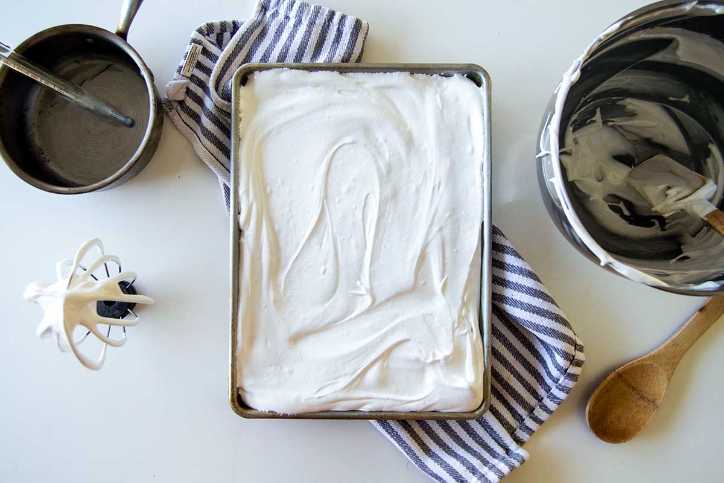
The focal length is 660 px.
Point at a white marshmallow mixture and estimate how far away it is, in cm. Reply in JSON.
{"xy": [358, 243], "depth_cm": 61.9}
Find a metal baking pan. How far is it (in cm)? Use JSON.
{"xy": [486, 236], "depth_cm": 61.4}
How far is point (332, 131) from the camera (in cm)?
62.2
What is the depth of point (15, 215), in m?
0.700
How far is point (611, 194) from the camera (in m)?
0.645
